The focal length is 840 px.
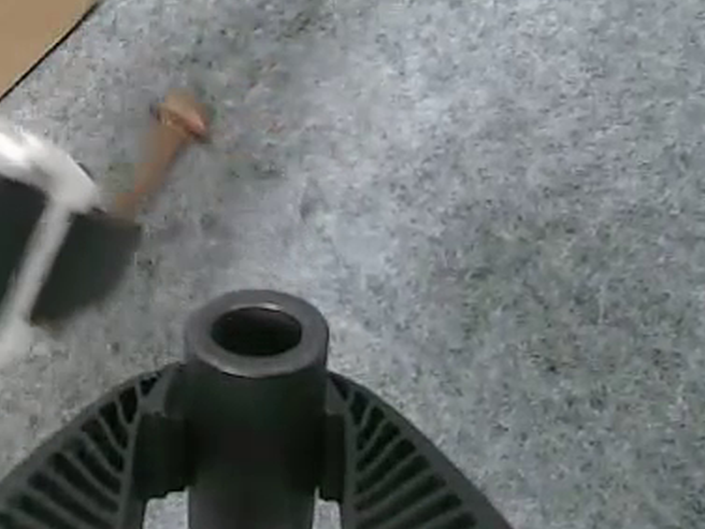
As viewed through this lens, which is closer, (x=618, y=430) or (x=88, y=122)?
(x=618, y=430)

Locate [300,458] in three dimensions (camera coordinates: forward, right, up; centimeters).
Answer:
(11.6, -0.7, -2.7)

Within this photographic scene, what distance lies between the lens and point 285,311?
122 millimetres

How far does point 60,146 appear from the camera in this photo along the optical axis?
284 mm

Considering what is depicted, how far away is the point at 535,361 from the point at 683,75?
9.0 centimetres

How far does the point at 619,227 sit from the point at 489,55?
0.066m

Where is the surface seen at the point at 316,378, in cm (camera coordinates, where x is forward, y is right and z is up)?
(11.3, -0.5, -1.5)

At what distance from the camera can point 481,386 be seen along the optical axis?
220 millimetres

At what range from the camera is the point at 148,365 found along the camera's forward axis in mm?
246

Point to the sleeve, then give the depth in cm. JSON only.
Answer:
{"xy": [257, 365], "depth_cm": 10.9}

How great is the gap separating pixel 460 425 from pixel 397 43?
0.391 ft

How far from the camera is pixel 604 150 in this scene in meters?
0.234

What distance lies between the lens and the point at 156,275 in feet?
0.842

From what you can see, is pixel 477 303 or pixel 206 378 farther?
pixel 477 303

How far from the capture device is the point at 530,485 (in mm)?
209

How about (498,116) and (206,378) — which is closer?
(206,378)

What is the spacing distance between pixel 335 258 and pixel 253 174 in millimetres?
41

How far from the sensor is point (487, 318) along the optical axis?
22.6 cm
